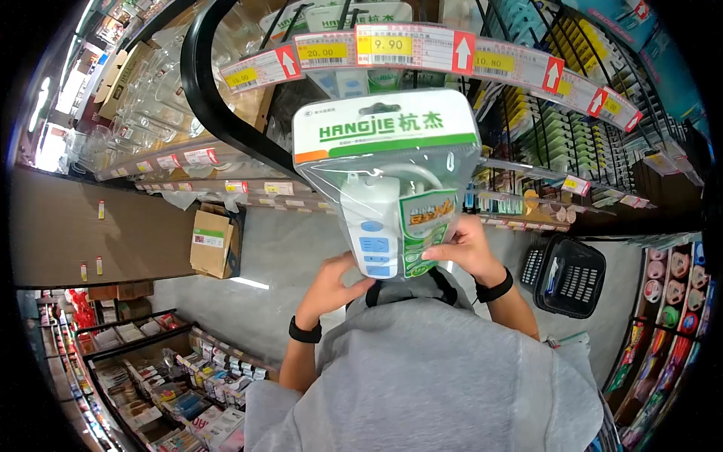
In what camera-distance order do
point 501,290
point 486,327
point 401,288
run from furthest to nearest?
point 401,288
point 501,290
point 486,327

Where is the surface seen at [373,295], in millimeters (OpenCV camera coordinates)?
(15, 149, 458)

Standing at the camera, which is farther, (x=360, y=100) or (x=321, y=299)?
(x=321, y=299)

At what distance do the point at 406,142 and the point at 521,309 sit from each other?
0.33 metres

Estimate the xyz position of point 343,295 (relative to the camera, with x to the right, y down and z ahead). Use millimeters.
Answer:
(-33, 108, 327)

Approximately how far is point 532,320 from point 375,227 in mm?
335

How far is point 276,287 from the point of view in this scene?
1425mm

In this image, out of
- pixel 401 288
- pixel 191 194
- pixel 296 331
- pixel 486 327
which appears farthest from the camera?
pixel 191 194

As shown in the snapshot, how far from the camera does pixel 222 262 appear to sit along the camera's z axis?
1.31 meters

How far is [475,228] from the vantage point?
259mm

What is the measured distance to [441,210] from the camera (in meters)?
0.18

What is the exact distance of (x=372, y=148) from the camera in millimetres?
162

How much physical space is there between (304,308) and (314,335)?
54mm

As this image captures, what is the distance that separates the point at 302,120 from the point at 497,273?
30.2 cm

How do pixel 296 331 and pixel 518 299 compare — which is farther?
pixel 296 331

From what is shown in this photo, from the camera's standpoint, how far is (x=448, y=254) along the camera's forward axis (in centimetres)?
26.4

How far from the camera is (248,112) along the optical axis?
30.4cm

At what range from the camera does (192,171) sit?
576mm

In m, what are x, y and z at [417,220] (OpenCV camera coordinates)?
(0.041, -0.001, 0.185)

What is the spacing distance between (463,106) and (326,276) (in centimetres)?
27.6

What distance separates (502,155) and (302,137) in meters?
0.75

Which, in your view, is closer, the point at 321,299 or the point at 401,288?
the point at 321,299

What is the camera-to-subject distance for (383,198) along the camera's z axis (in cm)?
19.2
